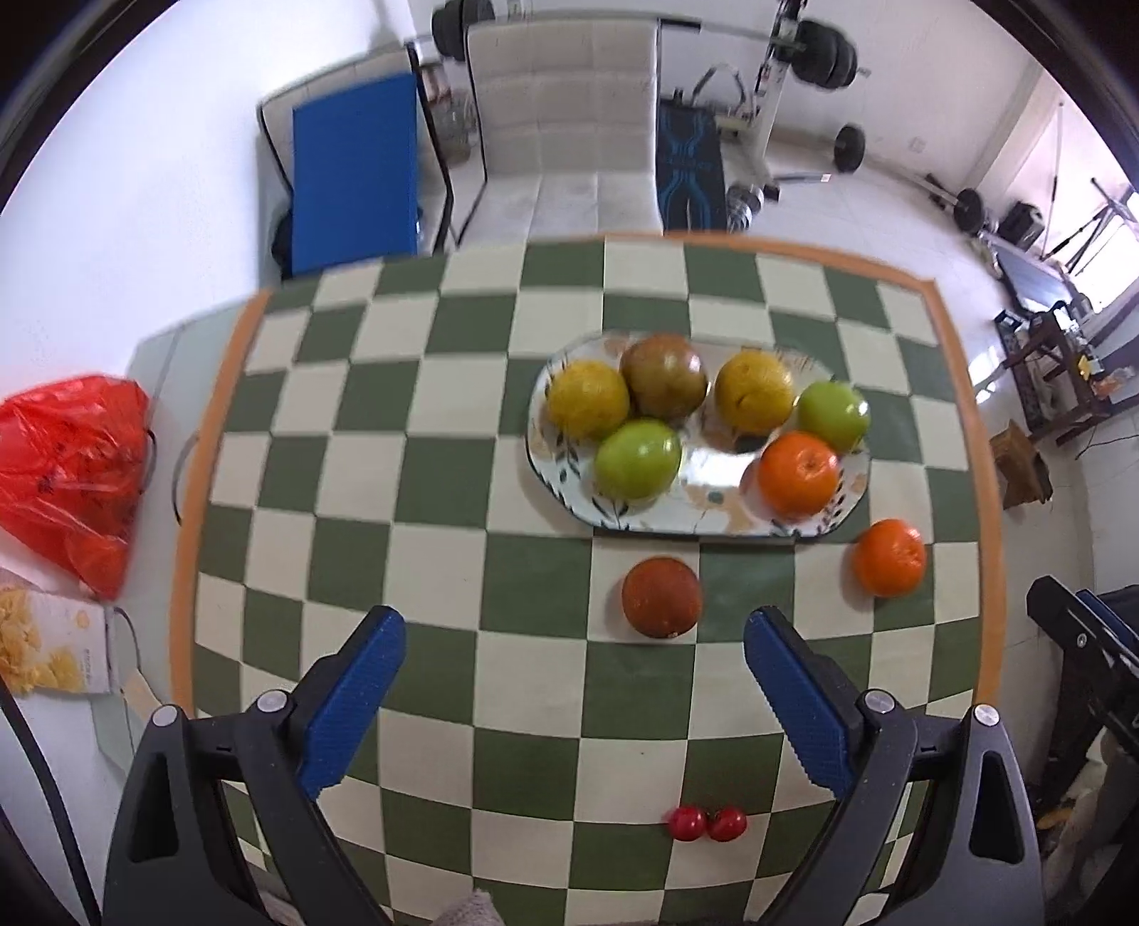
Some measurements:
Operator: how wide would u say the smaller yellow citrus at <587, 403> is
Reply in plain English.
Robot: The width of the smaller yellow citrus at <587, 403> is 5.7 cm.
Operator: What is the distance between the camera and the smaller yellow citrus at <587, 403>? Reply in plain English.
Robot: The camera sees the smaller yellow citrus at <587, 403> at a depth of 28.8 cm.
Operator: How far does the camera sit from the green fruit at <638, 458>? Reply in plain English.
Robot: The distance from the camera to the green fruit at <638, 458> is 27.7 cm.
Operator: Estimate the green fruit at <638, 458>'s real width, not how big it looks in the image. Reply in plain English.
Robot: For the green fruit at <638, 458>, the width is 5.7 cm.
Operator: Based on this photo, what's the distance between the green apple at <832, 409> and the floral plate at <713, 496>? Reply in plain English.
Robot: The Euclidean distance from the green apple at <832, 409> to the floral plate at <713, 496> measures 11.5 cm.
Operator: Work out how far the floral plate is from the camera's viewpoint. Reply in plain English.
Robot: The distance between the lens and the floral plate is 31.5 cm.
